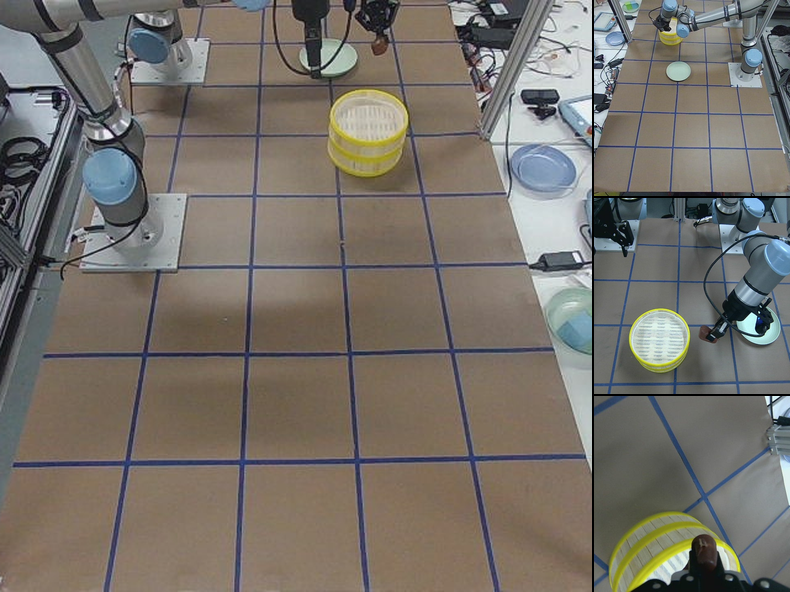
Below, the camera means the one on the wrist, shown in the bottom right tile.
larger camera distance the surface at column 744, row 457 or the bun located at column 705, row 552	surface at column 744, row 457
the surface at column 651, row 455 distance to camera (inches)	13
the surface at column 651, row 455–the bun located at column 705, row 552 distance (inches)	9
